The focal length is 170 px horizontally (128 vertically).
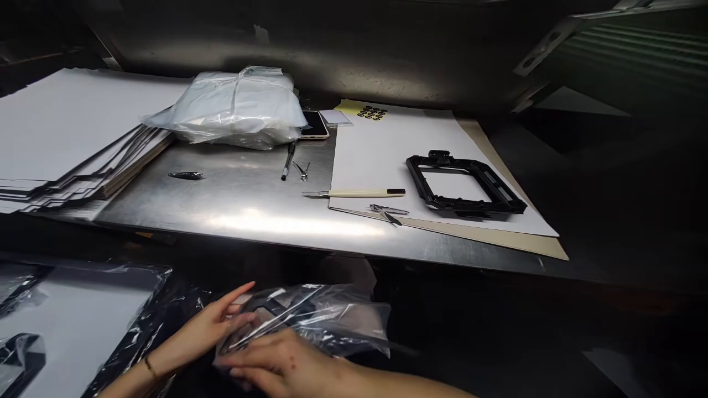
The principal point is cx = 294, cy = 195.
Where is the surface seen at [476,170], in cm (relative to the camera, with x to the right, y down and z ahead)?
(32.8, -5.9, 31.6)

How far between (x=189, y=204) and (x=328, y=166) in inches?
9.57

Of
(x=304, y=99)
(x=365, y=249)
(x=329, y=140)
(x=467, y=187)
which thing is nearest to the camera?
(x=365, y=249)

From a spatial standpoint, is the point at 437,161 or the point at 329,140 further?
the point at 329,140

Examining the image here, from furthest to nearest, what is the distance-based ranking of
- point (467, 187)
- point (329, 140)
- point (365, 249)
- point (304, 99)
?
point (304, 99), point (329, 140), point (467, 187), point (365, 249)

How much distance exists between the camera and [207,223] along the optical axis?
0.780ft

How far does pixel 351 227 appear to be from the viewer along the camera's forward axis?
0.244 meters

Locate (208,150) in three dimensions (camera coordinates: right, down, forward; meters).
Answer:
(-0.178, -0.120, 0.357)

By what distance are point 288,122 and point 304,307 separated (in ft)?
1.293

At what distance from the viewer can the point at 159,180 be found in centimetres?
29.0

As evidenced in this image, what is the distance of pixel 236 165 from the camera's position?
326mm

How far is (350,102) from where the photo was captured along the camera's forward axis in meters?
0.505

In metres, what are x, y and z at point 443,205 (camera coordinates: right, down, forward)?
(0.210, 0.019, 0.250)

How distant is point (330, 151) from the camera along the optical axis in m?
0.354

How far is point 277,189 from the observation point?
0.287 meters

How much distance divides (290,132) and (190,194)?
0.228m

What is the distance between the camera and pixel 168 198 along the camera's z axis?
0.874 ft

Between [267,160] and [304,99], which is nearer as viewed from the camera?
[267,160]

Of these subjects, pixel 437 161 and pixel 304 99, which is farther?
pixel 304 99

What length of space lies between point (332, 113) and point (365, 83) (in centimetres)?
14.9

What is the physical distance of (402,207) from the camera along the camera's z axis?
26.7 cm

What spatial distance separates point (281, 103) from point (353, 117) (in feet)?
0.730

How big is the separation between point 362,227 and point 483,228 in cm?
17.8
